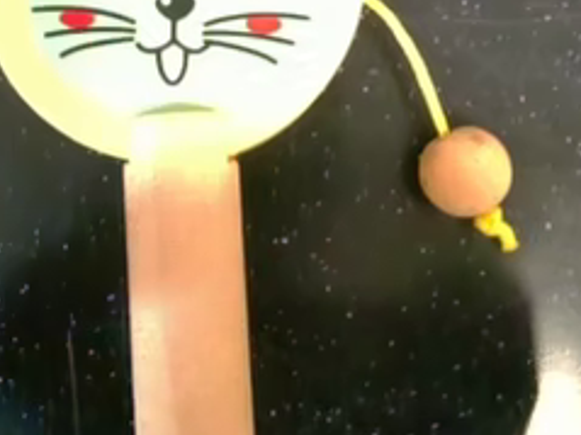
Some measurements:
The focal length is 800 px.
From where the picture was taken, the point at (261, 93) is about 0.100 m away.
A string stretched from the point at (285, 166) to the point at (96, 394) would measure 0.043 m.
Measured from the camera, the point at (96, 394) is 0.116 m away.
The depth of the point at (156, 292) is 0.100 m.
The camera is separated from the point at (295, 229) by 0.116 m.
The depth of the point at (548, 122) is 0.118 m.
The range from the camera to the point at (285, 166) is 0.115 m.
